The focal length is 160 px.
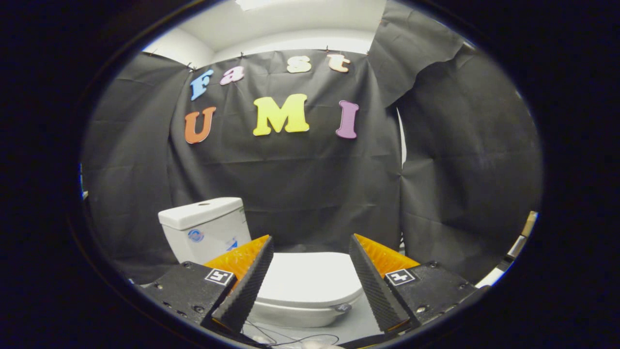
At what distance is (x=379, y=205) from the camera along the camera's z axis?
3.425 ft

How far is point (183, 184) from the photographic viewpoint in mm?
957

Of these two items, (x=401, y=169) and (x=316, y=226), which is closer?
(x=401, y=169)

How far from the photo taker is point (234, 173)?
1.026 metres

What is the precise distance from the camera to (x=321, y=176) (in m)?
1.082

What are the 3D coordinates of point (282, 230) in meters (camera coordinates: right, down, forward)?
(-0.246, 0.473, 1.127)

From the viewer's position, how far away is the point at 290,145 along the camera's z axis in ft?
3.356

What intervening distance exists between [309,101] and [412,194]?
98.9 cm

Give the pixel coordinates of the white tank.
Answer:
(203,228)

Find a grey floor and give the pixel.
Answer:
(356,322)

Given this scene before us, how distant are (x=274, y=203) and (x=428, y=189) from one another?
3.289 ft

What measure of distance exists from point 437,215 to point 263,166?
1.115m

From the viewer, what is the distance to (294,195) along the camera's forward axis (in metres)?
1.088

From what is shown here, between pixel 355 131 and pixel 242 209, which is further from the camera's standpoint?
pixel 355 131

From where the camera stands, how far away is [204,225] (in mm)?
341

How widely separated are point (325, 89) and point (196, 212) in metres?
1.129

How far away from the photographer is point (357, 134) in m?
1.034

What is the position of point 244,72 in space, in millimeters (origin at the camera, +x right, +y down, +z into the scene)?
(-582, -1000, 908)
